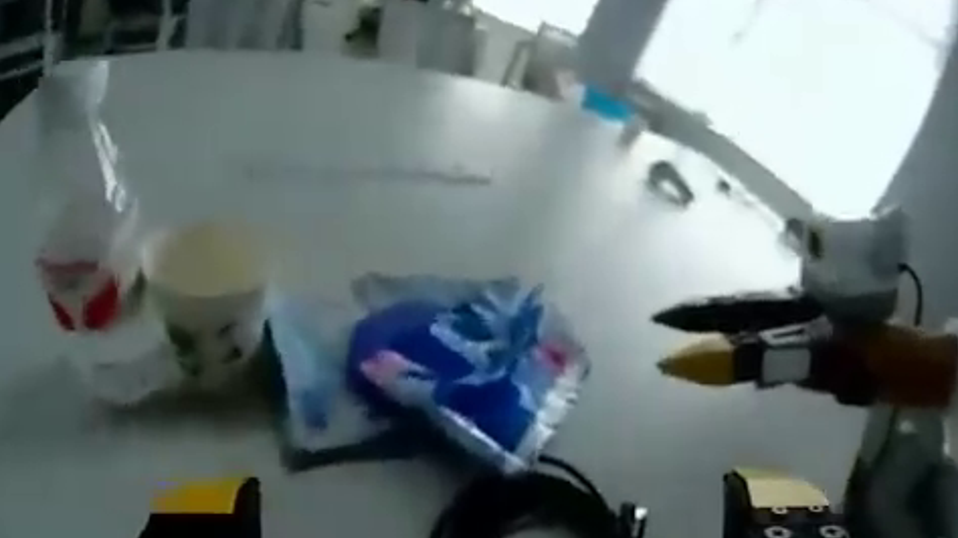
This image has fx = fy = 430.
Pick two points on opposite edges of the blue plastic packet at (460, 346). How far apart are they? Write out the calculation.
Actual size ~ 13.8 cm
Opposite edges: (391, 306), (569, 410)
Size in the image = sqrt((569 - 391)**2 + (410 - 306)**2) = 206 px
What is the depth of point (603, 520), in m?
0.218
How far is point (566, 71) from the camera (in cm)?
163.1
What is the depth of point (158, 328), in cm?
21.9
